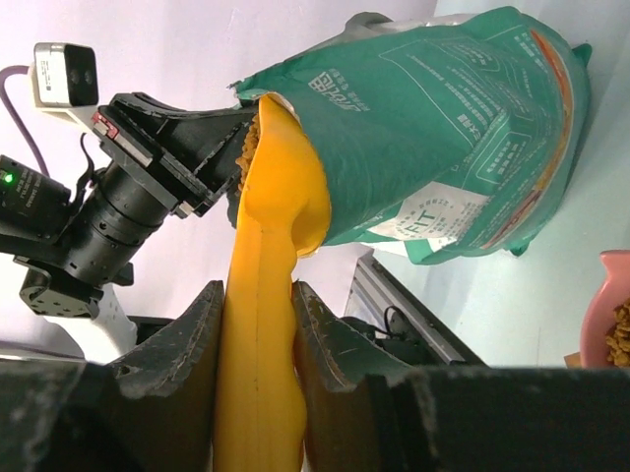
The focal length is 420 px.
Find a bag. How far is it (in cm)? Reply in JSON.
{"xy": [437, 108], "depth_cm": 22.0}
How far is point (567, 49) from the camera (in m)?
0.341
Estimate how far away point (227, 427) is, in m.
0.092
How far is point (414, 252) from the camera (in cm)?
29.3
